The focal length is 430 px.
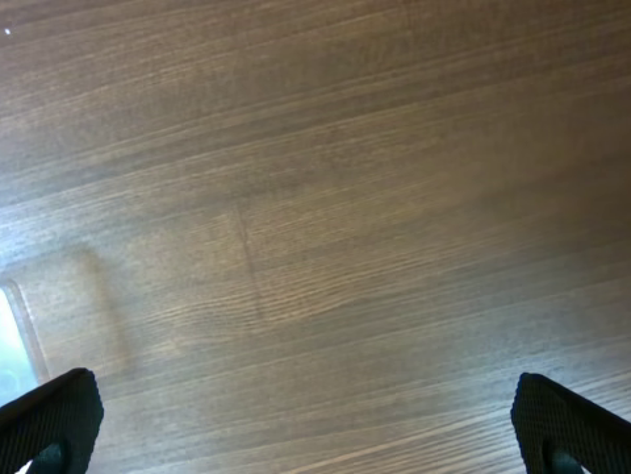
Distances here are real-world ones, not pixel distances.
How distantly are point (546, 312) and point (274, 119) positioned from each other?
268mm

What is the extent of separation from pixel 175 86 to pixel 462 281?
273 millimetres

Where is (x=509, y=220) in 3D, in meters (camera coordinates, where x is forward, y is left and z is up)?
(0.342, -0.155, 0.013)

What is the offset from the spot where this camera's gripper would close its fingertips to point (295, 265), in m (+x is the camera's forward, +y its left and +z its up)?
(0.244, 0.014, 0.012)

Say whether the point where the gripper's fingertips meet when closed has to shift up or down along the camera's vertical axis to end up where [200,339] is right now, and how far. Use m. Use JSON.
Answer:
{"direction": "down", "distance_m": 0.047}

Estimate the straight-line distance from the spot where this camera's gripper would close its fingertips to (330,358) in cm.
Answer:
25.8

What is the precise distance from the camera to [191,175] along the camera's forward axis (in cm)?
33.3

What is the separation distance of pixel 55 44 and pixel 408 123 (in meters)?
0.28

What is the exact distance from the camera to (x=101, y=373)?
13.38 inches

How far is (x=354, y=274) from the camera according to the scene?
1.119 feet

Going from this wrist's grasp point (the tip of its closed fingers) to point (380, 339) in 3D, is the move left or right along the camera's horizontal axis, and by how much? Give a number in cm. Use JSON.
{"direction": "right", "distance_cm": 5.4}

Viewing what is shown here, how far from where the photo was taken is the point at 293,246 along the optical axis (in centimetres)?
33.8

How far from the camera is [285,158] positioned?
334 mm

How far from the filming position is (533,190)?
1.120 feet

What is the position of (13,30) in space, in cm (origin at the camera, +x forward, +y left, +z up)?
(32.1, 23.3, 15.9)

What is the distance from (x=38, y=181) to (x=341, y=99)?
24.6cm

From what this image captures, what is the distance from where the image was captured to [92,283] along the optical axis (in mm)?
335

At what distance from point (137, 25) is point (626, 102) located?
1.275ft

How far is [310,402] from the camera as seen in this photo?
1.137ft

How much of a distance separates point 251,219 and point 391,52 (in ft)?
0.56

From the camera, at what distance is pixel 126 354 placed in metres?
0.34

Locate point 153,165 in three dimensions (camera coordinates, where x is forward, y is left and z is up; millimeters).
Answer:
(331, 127, 56)
